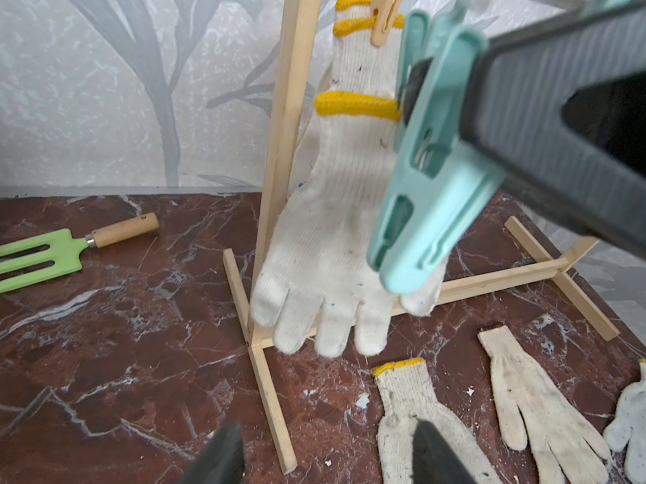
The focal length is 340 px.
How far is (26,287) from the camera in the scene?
400mm

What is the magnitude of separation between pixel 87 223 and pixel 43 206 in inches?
2.55

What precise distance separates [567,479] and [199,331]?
1.576ft

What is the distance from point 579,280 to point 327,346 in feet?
2.246

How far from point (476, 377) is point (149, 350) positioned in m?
0.426

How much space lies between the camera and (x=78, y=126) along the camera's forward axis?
0.481m

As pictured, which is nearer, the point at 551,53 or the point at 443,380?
the point at 551,53

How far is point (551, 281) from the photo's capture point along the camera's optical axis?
0.655m

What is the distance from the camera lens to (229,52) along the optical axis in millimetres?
481

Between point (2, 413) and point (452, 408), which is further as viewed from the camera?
point (452, 408)

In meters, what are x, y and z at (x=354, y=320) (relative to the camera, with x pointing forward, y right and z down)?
(0.217, 0.020, 0.047)

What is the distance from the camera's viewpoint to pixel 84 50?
0.424m

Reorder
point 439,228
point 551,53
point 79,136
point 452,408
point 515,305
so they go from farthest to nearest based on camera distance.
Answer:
point 515,305
point 79,136
point 452,408
point 439,228
point 551,53

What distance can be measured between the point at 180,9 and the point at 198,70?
71 mm

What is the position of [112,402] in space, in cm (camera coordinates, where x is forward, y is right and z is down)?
(34.4, -21.4, 15.3)

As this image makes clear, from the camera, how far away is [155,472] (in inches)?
12.45

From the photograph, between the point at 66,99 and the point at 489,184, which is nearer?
the point at 489,184

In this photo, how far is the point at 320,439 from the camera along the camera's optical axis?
370 mm

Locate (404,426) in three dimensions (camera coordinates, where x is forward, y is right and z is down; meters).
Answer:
(0.393, 0.095, 0.202)

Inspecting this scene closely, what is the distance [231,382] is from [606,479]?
1.562 ft

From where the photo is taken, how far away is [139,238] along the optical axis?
482 millimetres

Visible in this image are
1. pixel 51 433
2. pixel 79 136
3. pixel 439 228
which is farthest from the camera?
pixel 79 136

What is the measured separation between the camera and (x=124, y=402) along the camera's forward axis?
34.7 cm
